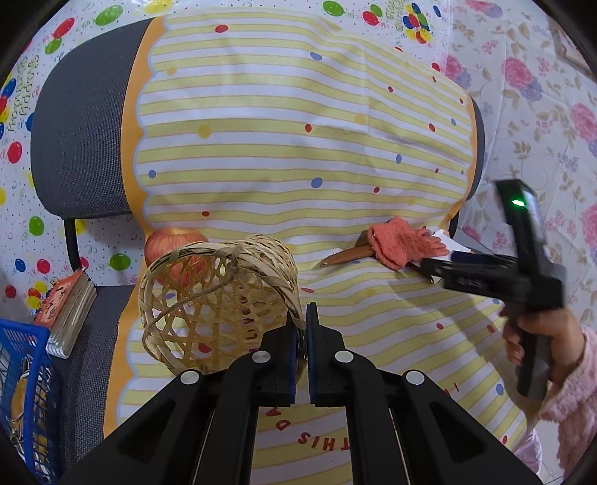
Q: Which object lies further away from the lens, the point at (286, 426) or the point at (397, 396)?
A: The point at (286, 426).
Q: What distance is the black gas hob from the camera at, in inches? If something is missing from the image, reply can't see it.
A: can't see it
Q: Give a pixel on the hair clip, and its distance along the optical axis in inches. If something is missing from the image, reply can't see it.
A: can't see it
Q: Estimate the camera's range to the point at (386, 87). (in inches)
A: 9.6 inches.
